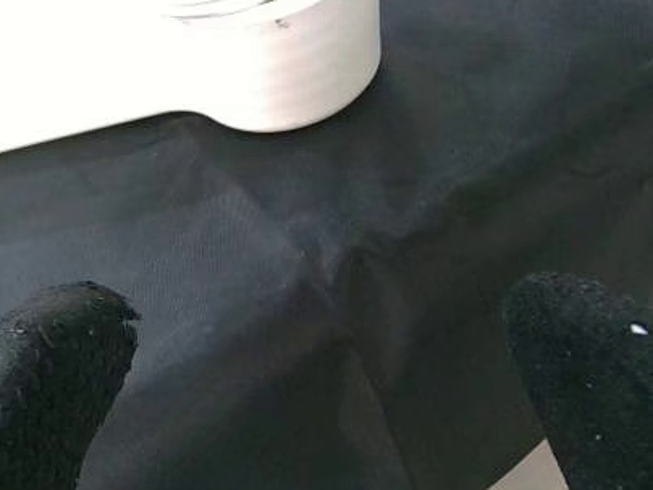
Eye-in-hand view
camera-to-socket located at 293,36 distance - 18 cm
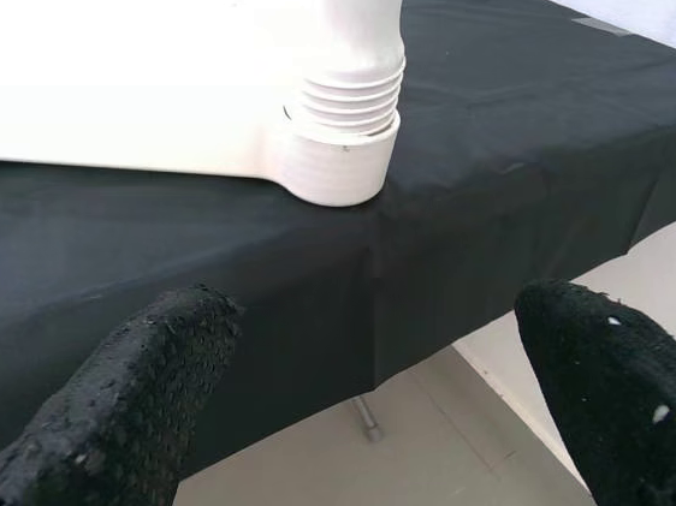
camera-to-socket located at 343,149 distance - 25 cm
